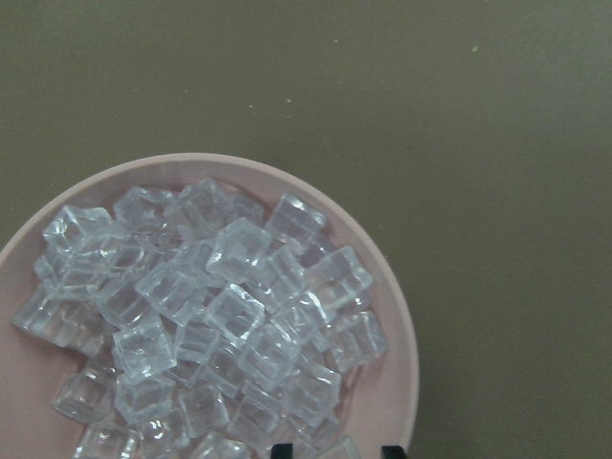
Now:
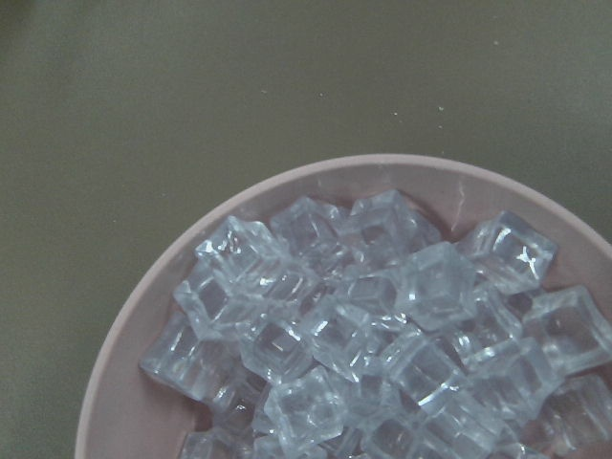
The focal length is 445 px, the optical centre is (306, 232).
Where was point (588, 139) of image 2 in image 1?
[408, 123]
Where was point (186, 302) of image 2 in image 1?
[45, 272]
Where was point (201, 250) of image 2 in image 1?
[47, 232]
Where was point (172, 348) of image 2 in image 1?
[40, 308]
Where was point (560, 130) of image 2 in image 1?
[385, 117]
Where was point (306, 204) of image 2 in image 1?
[136, 192]
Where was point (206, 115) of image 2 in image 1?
[84, 112]
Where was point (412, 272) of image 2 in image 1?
[220, 242]
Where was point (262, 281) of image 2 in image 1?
[102, 254]
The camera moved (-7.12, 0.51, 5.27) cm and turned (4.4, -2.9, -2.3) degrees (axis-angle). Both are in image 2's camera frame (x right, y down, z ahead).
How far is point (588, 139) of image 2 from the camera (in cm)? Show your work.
Match in image 1: (408, 123)
Lens distortion: small
With the camera's turn undone = (408, 123) rotated by (-4.4, 2.9, 2.3) degrees = (434, 162)
Shift in x = 434 - 588 = -154 px
Pixels from centre = 434 - 306 = 128 px
Depth = (focal length * move right - pixels from centre * move ahead) / shift = (445 * (-7.12) - 128 * 5.27) / (-154) = (-3168.4 - 674.56) / (-154) = -3842.96 / (-154) = 25.0 cm
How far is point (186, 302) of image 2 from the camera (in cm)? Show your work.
Match in image 1: (45, 272)
Lens distortion: small
With the camera's turn undone = (45, 272) rotated by (-4.4, 2.9, 2.3) degrees = (70, 295)
Shift in x = 70 - 186 = -116 px
Pixels from centre = 70 - 306 = -236 px
Depth = (focal length * move right - pixels from centre * move ahead) / shift = (445 * (-7.12) - (-236) * 5.27) / (-116) = (-3168.4 - (-1243.72)) / (-116) = -1924.68 / (-116) = 16.6 cm
